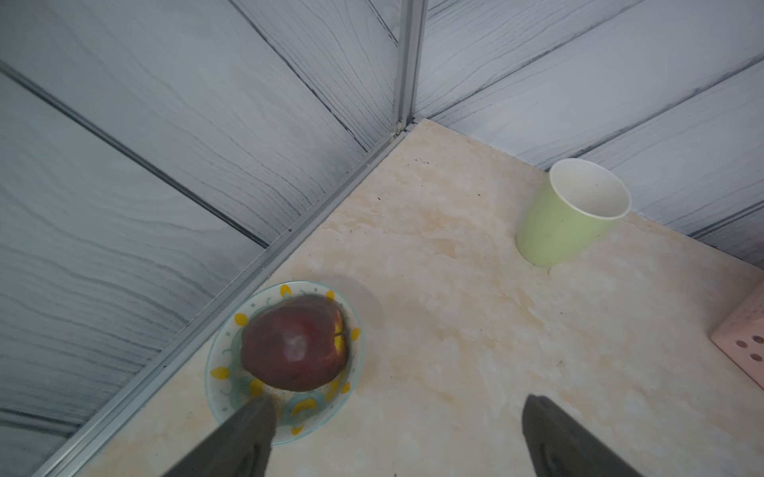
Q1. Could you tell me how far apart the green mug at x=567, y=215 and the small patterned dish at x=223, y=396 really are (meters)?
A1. I'd say 0.32 meters.

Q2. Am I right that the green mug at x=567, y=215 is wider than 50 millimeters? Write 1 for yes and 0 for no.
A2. 1

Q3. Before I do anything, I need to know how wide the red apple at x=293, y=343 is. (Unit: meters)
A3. Something like 0.08 meters.

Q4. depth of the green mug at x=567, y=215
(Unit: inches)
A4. It's roughly 10 inches from the lens.

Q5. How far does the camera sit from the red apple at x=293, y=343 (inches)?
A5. Approximately 8 inches.

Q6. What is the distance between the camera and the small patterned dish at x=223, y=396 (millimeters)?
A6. Roughly 197 millimeters from the viewpoint.

